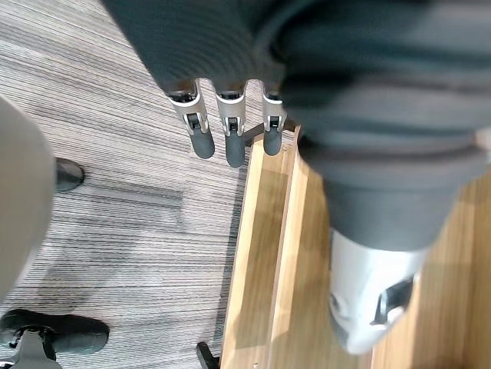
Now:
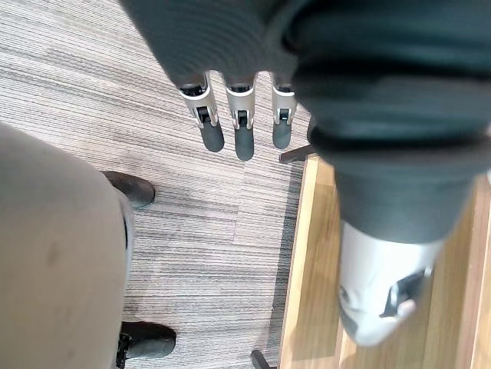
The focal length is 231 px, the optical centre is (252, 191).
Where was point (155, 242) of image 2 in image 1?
[84, 228]
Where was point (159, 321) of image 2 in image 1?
[90, 314]
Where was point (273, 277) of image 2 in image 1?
[221, 266]
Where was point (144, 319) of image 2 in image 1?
[72, 312]
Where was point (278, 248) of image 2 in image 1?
[227, 236]
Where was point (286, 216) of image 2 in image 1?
[235, 204]
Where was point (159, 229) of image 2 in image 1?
[88, 214]
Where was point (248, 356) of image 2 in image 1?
[193, 349]
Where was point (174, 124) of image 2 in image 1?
[108, 100]
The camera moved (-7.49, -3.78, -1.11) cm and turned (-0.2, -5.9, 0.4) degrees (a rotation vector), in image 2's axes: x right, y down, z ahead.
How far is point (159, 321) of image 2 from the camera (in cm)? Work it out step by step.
In image 1: (90, 314)
Lens distortion: small
With the camera's turn undone = (90, 314) rotated by (0.2, 5.9, -0.4) degrees = (124, 306)
Shift in x = 124 - 159 = -35 px
Pixels from centre = 124 - 252 = -128 px
Depth = (focal length * move right - pixels from centre * move ahead) / shift = (231 * (-7.49) - (-128) * (-1.11)) / (-35) = (-1730.19 - 142.08) / (-35) = -1872.27 / (-35) = 53.5 cm
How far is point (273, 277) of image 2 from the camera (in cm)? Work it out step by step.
In image 1: (221, 266)
Lens distortion: small
With the camera's turn undone = (221, 266) rotated by (0.2, 5.9, -0.4) degrees = (246, 265)
Shift in x = 246 - 273 = -27 px
Pixels from centre = 246 - 252 = -6 px
Depth = (focal length * move right - pixels from centre * move ahead) / shift = (231 * (-7.49) - (-6) * (-1.11)) / (-27) = (-1730.19 - 6.66) / (-27) = -1736.85 / (-27) = 64.3 cm
